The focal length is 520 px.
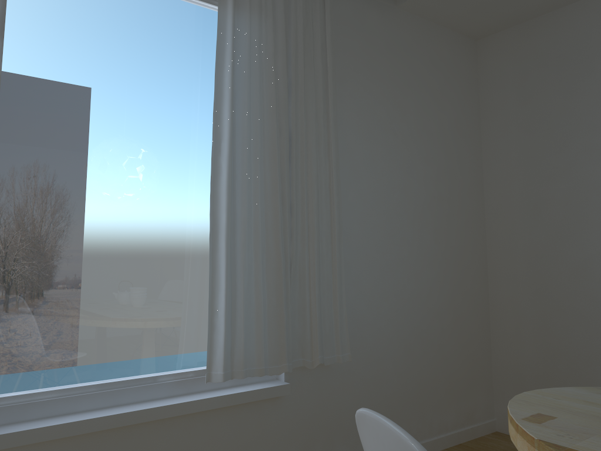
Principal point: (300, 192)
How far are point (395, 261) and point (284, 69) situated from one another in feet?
4.18

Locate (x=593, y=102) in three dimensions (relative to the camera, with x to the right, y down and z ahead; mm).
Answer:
(1742, -536, 3086)

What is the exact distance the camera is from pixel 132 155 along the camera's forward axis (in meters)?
2.26

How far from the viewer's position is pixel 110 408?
2047 mm

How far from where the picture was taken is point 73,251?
6.79 ft

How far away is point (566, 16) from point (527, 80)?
436mm

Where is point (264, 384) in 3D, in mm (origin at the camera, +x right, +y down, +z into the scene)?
(-169, 898, 2428)

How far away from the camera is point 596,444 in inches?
44.2

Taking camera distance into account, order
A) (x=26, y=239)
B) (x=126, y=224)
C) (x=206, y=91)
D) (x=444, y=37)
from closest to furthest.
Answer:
(x=26, y=239) < (x=126, y=224) < (x=206, y=91) < (x=444, y=37)

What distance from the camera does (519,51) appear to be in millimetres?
3497

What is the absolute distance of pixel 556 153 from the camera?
325cm

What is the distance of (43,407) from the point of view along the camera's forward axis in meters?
1.92

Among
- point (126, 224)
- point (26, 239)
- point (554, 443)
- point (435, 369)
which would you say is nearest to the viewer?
point (554, 443)

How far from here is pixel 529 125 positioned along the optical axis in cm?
340

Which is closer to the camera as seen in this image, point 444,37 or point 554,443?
point 554,443

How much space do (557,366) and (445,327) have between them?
0.69m

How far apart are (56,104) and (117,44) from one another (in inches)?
15.2

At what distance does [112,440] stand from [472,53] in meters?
3.26

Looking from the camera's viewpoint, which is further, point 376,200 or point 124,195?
point 376,200

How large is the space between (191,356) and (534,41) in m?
2.88

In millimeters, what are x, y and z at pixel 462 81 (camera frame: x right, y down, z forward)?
(1125, -775, 3615)

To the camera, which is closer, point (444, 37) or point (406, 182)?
point (406, 182)

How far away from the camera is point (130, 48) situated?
230 cm
